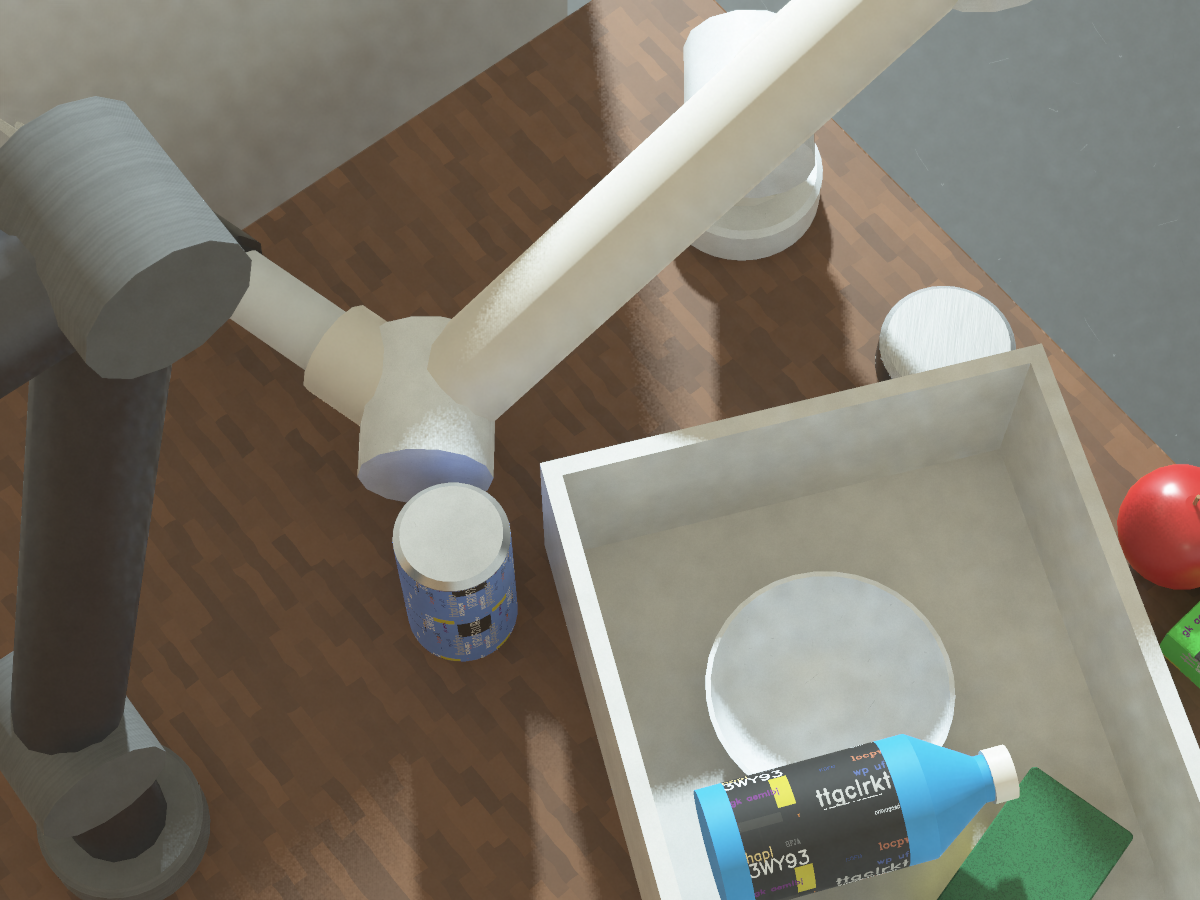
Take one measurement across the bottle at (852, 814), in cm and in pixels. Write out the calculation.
True size: about 17.5 cm
Opposite edges: (707, 854), (1015, 770)
Size in the image = sqrt((1015 - 707)^2 + (854 - 770)^2) = 319 px
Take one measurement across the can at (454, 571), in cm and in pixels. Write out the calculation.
True size: about 6.4 cm
Opposite edges: (400, 577), (513, 566)
Size in the image = sqrt((513 - 400)^2 + (577 - 566)^2) = 114 px
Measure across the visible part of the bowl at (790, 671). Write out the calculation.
True size: about 14.0 cm
Opposite edges: (706, 684), (945, 649)
Size in the image = sqrt((945 - 706)^2 + (684 - 649)^2) = 242 px
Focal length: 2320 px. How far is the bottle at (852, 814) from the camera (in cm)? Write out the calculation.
Distance = focal length * true size / size in the image = 2320 * 17.5 / 319 = 127.3 cm
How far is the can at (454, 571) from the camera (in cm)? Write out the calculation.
Distance = focal length * true size / size in the image = 2320 * 6.4 / 114 = 130.2 cm
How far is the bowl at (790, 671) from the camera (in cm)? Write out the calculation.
Distance = focal length * true size / size in the image = 2320 * 14.0 / 242 = 134.2 cm
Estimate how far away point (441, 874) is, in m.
1.33
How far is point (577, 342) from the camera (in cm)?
134.0
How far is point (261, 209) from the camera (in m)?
1.77
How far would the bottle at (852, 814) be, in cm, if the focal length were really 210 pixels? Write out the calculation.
Distance = focal length * true size / size in the image = 210 * 17.5 / 319 = 11.5 cm
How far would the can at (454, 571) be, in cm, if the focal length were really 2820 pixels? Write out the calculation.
Distance = focal length * true size / size in the image = 2820 * 6.4 / 114 = 158.3 cm
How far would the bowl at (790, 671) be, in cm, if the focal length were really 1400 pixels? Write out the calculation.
Distance = focal length * true size / size in the image = 1400 * 14.0 / 242 = 81.0 cm
